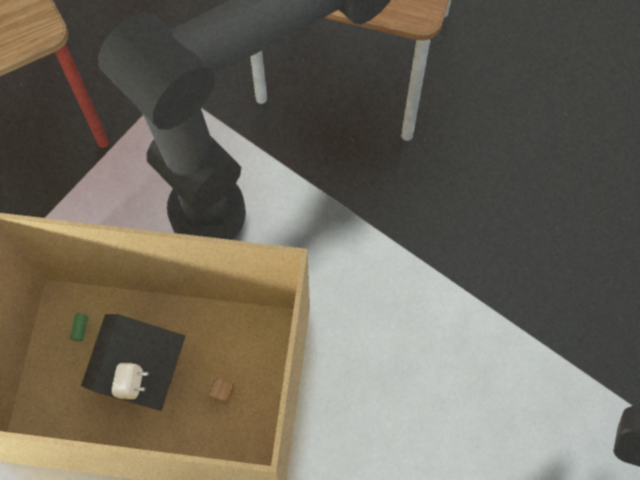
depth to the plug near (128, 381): 44 inches
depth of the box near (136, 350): 46 inches
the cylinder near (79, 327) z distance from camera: 50 inches
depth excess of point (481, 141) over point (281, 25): 51 inches
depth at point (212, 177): 46 inches
